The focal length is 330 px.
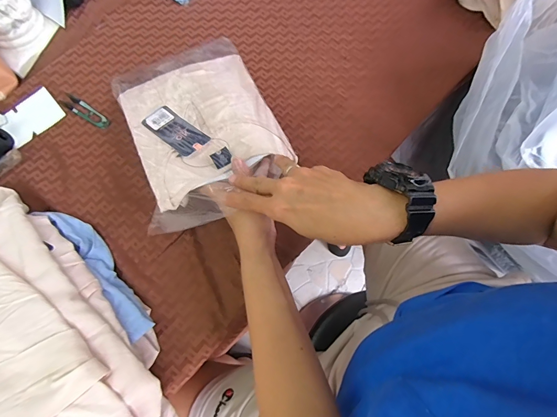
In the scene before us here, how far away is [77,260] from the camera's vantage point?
42.9 centimetres

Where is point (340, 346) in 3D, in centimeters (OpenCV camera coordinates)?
(9.5, 21.1, 50.4)

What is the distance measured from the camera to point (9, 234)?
41.3 centimetres

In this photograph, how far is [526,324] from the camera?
0.235 m

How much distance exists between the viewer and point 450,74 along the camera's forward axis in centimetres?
56.3

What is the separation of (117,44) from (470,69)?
2.034ft

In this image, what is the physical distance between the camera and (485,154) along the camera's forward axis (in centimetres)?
47.3

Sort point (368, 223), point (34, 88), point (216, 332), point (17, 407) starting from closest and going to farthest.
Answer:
point (368, 223) < point (17, 407) < point (216, 332) < point (34, 88)

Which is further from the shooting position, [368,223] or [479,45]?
[479,45]

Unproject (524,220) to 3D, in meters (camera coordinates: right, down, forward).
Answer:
(0.227, 0.011, 0.303)

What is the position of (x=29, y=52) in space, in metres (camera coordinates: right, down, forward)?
(-0.460, -0.288, 0.606)

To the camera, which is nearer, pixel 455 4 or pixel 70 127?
pixel 70 127

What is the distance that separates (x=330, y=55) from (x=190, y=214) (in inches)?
15.15

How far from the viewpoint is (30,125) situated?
54.5 cm

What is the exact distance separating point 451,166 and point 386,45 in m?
0.258

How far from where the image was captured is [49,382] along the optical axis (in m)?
0.337

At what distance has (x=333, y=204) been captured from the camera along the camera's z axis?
0.958 feet

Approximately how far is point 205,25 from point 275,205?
1.529 feet

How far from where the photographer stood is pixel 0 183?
0.512 metres

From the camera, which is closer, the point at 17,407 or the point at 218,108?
the point at 17,407

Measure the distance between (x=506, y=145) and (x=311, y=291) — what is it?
29.70 inches

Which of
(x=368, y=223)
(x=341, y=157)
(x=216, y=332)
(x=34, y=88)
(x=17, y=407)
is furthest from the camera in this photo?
(x=34, y=88)

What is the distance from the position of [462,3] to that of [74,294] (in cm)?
77.9
